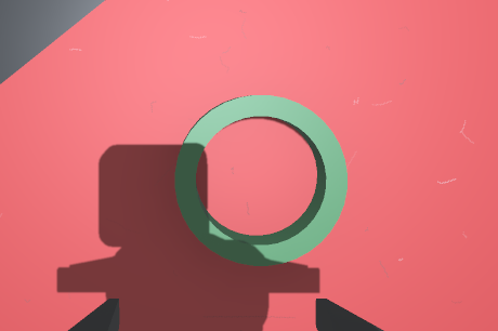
Tell me whether the roll of tape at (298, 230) is left or right of the end effector.
right

What's the straight-line gap from fingertip to the point at (59, 168), in millimetres? Digits only.
233

From the hand camera, give the point at (89, 93)'s vertical offset from the gripper centerline. (Unit: millimetres) Digits only. Count up as positive.
63

What's the z-distance of the roll of tape from the camera, in millimetres? Digits only.
330

How far does the arm still need to advance before the fingertips are even with the point at (89, 93), in millimetres? Digits only.
215

How far is the point at (89, 93) displaced sideways from the gripper fingers, in millimetres? Digits only. Use signs: + is left.
65

